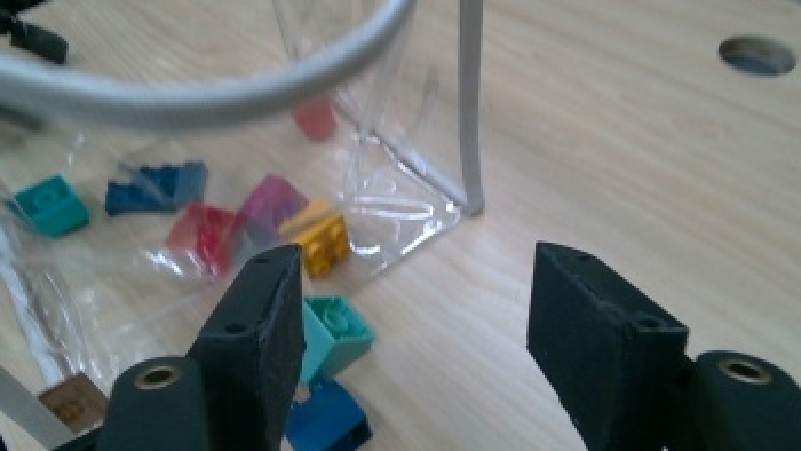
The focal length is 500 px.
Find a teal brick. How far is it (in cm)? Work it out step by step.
Pixel: (339, 337)
Endpoints: (336, 373), (339, 297)
Apparent size = √((339 - 336)² + (373 - 297)²) = 76 px
Real size ≈ 3.9 cm
Depth = focal length · real size / apparent size = 500 · 3.9 / 76 = 25.7 cm
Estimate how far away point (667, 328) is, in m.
0.069
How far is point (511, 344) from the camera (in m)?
0.250
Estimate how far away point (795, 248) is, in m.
0.266
